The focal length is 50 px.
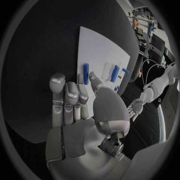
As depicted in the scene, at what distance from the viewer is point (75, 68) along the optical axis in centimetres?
12.4

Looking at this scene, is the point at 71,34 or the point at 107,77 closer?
the point at 71,34

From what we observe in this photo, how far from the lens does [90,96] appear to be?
20.2cm

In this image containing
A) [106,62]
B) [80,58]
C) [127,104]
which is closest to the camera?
[80,58]

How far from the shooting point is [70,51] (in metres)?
0.096

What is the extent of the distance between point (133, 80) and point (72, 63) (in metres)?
1.554

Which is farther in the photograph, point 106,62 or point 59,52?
point 106,62

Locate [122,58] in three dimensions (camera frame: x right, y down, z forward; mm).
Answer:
(180, -132, 209)

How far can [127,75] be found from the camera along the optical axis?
431mm

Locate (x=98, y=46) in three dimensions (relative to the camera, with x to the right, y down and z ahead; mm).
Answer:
(27, -96, 118)

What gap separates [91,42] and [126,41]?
232 millimetres

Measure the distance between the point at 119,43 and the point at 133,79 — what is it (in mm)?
1394

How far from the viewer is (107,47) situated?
0.134m

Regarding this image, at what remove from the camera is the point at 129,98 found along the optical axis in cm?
122.2

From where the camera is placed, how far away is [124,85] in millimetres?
513

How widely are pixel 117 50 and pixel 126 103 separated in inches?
53.90

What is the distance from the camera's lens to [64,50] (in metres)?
0.087
